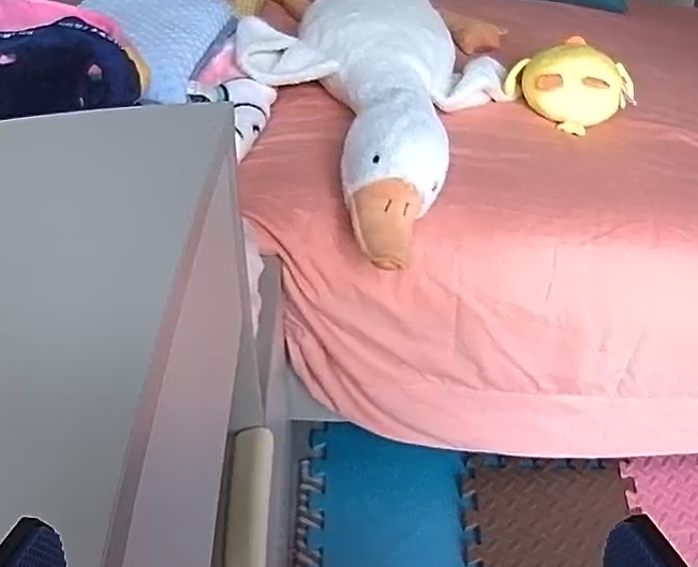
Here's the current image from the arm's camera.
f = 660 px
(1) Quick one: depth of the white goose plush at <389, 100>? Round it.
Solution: 88 cm
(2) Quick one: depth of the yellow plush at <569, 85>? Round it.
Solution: 103 cm
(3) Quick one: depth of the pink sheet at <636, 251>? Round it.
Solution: 84 cm
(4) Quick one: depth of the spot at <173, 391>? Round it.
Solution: 26 cm
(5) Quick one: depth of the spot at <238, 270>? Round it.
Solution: 46 cm
